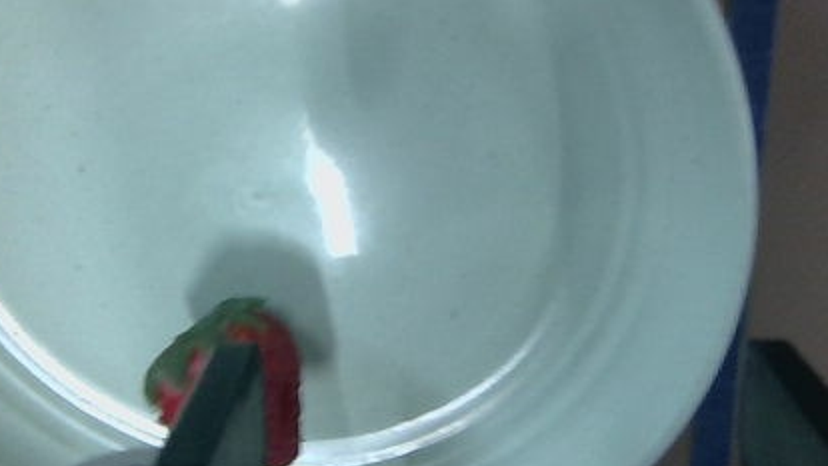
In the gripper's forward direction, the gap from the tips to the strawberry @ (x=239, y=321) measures 2 inches.
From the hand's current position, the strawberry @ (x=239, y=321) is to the left.
